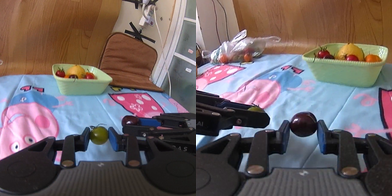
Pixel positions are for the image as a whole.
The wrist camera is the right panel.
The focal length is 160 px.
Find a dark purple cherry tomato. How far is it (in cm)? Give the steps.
Location: (303, 124)
Endpoints: (303, 111), (303, 137)
Size in the image = 137 − 111 = 26 px
Physical size ≈ 2.3 cm
Distance = focal length × physical size / size in the image = 160 × 2.3 / 26 = 14.2 cm
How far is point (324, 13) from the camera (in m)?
0.475
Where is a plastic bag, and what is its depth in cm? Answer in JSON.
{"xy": [239, 48], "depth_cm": 55.1}
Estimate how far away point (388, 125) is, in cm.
18.5
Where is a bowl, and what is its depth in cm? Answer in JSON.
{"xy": [345, 74], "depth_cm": 28.8}
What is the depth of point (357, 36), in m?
0.460
